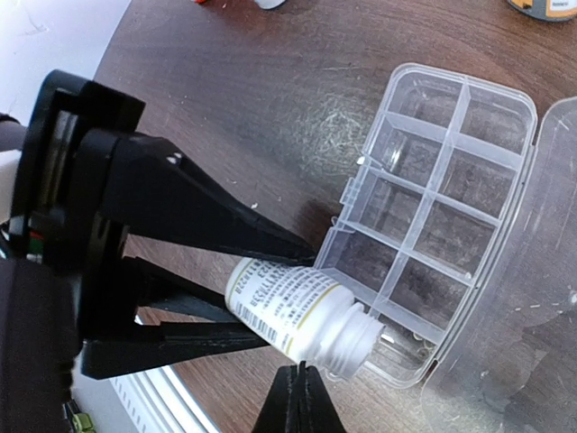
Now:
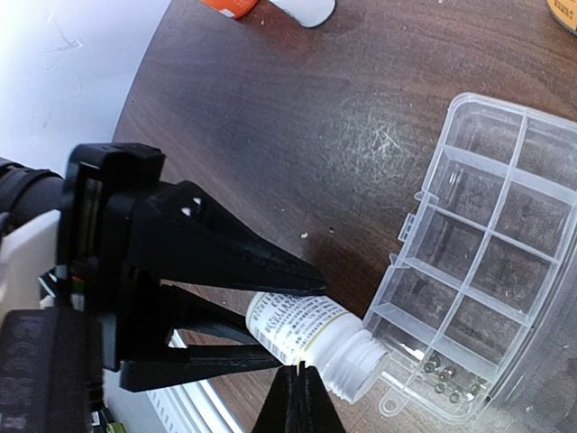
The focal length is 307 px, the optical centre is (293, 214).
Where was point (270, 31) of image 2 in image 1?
[230, 13]
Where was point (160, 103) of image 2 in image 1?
[123, 86]
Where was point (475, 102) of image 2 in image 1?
[418, 72]
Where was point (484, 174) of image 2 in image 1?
[427, 142]
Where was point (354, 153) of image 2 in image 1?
[303, 125]
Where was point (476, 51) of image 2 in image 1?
[423, 28]
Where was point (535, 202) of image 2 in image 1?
[477, 167]
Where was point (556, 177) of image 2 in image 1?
[499, 143]
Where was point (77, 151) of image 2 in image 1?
moved
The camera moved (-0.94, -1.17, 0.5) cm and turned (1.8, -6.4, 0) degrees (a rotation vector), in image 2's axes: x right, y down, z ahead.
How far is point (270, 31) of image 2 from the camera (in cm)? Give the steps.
Match in image 1: (230, 13)
Lens distortion: too large to triangulate
Depth ≈ 22.8 cm
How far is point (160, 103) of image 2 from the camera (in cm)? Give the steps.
Match in image 1: (123, 86)
Lens distortion: too large to triangulate
Depth ≈ 36.1 cm
